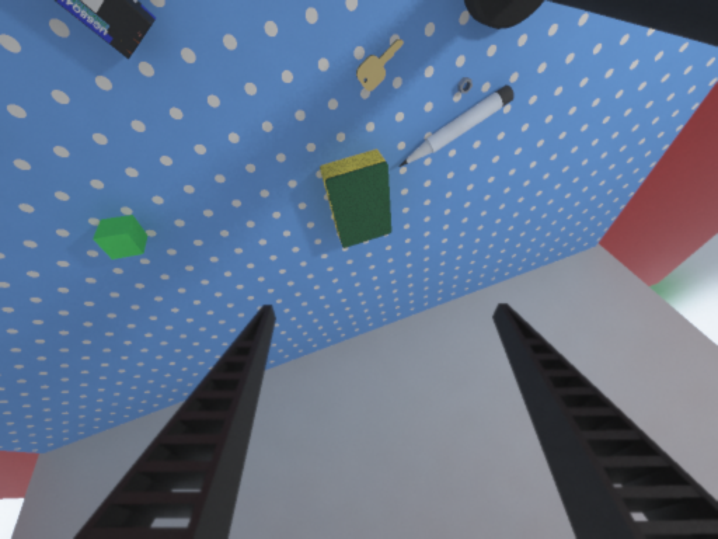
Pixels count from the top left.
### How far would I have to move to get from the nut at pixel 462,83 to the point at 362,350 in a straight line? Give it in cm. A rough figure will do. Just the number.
53

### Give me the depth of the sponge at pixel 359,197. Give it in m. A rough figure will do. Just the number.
0.34

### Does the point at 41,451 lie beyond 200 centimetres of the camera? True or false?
false

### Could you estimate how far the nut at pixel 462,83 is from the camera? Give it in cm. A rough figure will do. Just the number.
30

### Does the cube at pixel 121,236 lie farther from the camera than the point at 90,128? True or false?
true

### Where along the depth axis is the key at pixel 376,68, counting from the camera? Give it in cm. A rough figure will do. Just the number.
27

